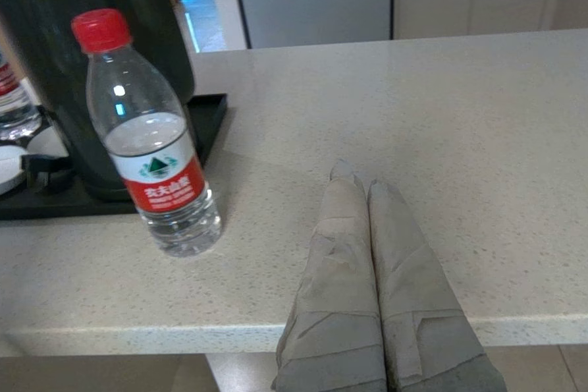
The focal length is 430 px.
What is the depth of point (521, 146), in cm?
47.2
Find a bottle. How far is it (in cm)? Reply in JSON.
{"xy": [135, 110], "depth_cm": 29.4}
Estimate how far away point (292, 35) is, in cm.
182.1
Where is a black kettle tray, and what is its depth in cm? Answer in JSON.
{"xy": [21, 204], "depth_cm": 46.3}
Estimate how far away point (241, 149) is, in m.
0.512
